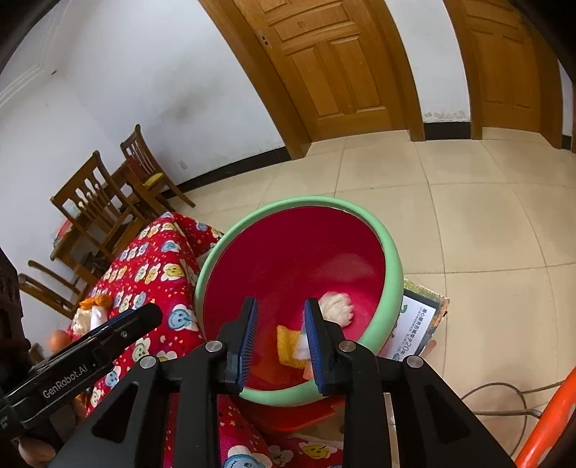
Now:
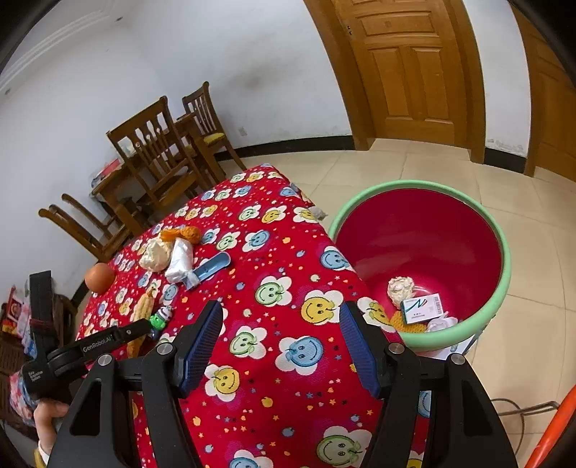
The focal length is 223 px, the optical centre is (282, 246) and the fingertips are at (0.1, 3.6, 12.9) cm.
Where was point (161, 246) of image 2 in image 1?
[85, 314]
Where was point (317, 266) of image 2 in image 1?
[165, 327]
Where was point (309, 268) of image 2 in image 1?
[160, 329]
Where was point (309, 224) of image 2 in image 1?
[169, 282]
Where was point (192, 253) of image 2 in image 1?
[105, 318]
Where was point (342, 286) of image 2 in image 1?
[178, 346]
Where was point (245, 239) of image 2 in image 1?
[133, 301]
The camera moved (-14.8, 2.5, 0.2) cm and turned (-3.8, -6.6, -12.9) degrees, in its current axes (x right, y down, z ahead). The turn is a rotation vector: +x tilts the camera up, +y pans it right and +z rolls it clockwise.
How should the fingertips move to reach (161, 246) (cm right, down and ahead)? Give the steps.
Match in image 1: (85, 314)
Lens distortion: too large to triangulate
Depth ≈ 31.2 cm
Right of the camera ≈ -18.9 cm
Down from the camera ≈ -0.1 cm
From the fingertips = (right, down, depth) − fingertips = (-18.9, -0.1, 31.2) − (0.1, 3.6, 12.9) = (-19.0, -3.7, 18.3) cm
Between the fingers? no
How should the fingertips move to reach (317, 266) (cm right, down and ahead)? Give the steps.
Match in image 1: (165, 327)
Lens distortion: too large to triangulate
Depth ≈ 21.7 cm
Right of the camera = (x − centre x) × depth / focal length = (317 − 282) × 21.7 / 223 = 3.4 cm
Down from the camera = (y − centre y) × depth / focal length = (266 − 246) × 21.7 / 223 = 1.9 cm
From the fingertips = (right, down, depth) − fingertips = (3.4, 1.9, 21.7) − (0.1, 3.6, 12.9) = (3.3, -1.7, 8.8) cm
Between the fingers? no
